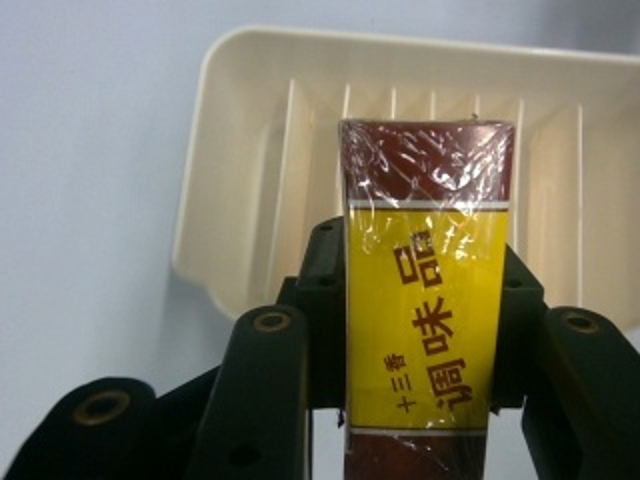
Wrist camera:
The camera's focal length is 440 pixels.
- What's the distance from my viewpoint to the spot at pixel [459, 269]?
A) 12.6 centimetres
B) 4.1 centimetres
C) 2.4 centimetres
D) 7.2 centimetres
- D
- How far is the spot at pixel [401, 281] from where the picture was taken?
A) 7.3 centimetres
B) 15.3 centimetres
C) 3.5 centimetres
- A
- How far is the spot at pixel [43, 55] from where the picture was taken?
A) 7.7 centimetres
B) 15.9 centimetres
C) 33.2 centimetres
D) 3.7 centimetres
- C
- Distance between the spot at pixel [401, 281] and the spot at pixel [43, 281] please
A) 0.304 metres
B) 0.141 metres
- A
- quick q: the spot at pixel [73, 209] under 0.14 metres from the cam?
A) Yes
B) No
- B
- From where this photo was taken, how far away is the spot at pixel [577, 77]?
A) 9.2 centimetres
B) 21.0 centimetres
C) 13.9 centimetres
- B
